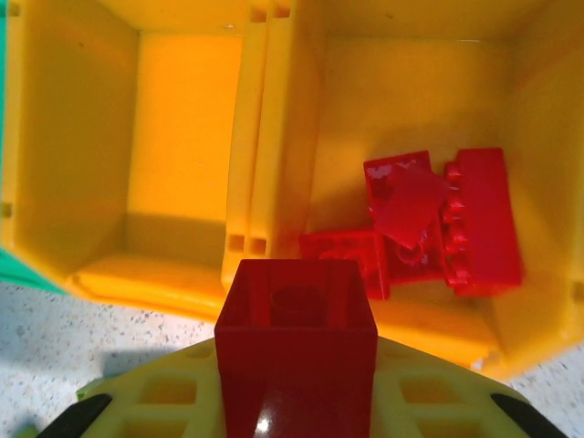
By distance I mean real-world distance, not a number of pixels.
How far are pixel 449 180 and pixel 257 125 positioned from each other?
9.5cm

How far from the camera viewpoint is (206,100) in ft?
0.720

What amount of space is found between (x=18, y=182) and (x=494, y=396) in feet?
0.640

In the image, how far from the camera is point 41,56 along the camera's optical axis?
163 millimetres

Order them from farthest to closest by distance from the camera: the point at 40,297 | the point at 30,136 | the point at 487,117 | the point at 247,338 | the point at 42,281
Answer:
the point at 40,297 > the point at 42,281 > the point at 487,117 > the point at 30,136 > the point at 247,338

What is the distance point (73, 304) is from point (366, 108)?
0.790 feet

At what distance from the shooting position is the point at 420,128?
0.195 m

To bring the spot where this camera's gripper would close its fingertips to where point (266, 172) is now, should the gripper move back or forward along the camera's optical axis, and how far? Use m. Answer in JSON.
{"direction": "forward", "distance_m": 0.043}

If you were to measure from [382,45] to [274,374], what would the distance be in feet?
0.617

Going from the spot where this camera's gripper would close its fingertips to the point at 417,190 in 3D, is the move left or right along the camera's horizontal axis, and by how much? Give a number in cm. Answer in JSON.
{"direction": "right", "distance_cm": 4.9}

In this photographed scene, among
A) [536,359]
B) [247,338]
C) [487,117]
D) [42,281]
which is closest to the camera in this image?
[247,338]

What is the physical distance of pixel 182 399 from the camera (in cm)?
6.8

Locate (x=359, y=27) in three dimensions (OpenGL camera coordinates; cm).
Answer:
(3.5, 10.3, -18.8)

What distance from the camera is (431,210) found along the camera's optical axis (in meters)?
0.144

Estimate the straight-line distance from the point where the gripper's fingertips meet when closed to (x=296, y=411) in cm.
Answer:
2.4

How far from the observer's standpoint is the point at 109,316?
0.817ft

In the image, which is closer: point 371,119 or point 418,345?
point 418,345

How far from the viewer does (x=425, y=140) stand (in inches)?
7.67

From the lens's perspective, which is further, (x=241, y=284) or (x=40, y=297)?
(x=40, y=297)

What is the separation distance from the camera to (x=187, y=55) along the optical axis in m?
0.219

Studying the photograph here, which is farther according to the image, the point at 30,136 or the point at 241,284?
the point at 30,136

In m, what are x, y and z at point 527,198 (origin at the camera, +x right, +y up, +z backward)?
(0.097, 0.010, -0.147)

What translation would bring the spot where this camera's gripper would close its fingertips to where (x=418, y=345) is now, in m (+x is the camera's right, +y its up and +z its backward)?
(0.057, -0.022, -0.072)

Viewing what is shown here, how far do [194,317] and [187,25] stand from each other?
168mm

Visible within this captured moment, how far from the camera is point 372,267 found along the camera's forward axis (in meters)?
0.167

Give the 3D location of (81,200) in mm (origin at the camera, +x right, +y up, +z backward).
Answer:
(-118, 12, -197)

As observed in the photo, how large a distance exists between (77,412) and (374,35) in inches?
8.15
